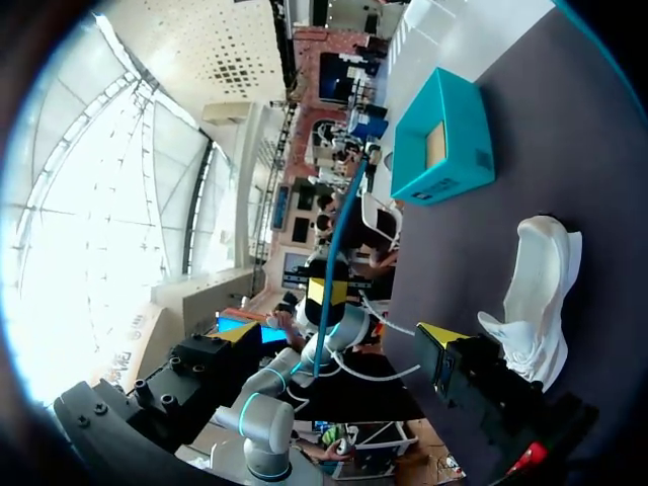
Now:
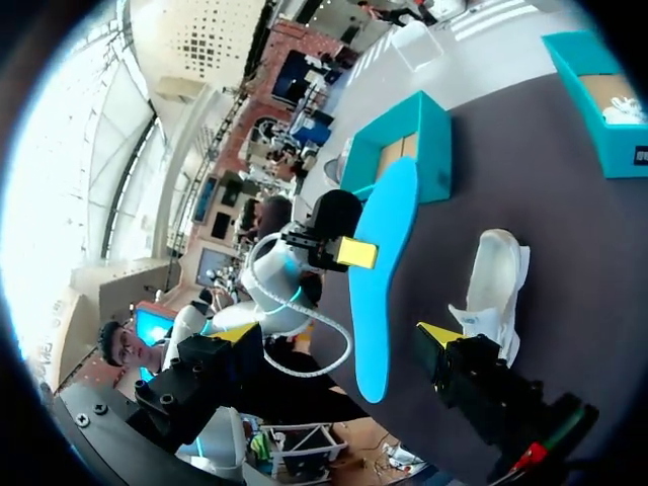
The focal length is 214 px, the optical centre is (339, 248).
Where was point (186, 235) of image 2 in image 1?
[268, 243]
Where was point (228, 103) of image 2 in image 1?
[280, 115]
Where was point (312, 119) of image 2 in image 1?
[366, 114]
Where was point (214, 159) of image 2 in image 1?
[281, 168]
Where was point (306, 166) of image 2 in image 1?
[373, 161]
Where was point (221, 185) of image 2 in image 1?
[294, 192]
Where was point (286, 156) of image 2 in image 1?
[351, 154]
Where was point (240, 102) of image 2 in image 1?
[292, 112]
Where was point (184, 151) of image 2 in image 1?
[250, 166]
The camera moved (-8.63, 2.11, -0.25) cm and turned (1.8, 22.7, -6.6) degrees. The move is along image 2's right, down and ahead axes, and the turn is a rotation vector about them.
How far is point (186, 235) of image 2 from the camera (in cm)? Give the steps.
Match in image 1: (268, 243)
Lens distortion: too large to triangulate
Depth by eye ~ 618.8 cm
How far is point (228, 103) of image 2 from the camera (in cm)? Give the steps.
Match in image 1: (280, 115)
Lens distortion: too large to triangulate
Depth by eye ~ 522.6 cm
